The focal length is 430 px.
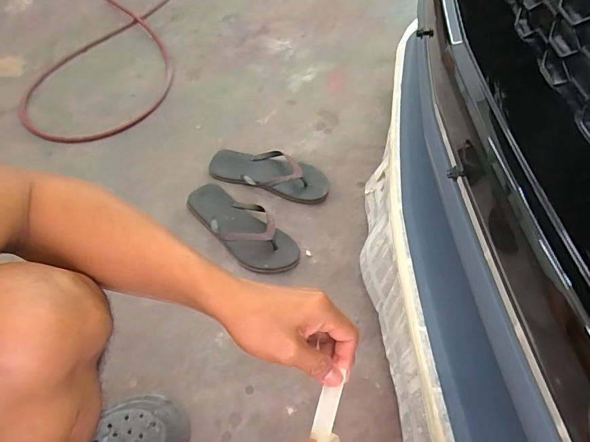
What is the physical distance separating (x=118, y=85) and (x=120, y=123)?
0.20 m

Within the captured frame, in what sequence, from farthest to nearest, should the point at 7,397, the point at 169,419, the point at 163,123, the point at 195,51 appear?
the point at 195,51 > the point at 163,123 > the point at 169,419 > the point at 7,397

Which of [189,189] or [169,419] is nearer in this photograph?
[169,419]

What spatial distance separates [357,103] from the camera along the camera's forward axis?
3.664 feet

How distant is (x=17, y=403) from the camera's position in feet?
0.95

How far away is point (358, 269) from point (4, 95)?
1035 millimetres

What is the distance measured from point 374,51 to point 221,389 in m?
1.02

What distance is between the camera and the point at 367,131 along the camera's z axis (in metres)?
1.06

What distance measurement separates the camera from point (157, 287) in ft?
1.23

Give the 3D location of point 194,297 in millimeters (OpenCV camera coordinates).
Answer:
(-87, 66, 370)

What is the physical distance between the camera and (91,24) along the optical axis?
4.725ft

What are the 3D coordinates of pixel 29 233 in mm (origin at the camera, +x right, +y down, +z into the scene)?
(-226, 11, 366)

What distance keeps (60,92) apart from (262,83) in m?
0.55

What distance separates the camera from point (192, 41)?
131.7 cm

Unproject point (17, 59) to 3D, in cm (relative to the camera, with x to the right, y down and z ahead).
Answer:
(-84.2, -49.2, 130.8)

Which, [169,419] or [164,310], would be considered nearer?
[169,419]

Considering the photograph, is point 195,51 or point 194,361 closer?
point 194,361

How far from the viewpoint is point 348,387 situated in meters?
0.68

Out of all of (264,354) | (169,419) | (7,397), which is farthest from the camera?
(169,419)

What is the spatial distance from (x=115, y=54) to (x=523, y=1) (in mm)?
1189

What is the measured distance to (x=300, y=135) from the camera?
3.395 ft

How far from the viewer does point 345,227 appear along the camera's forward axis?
0.85 metres

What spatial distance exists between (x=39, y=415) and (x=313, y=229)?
60.1cm
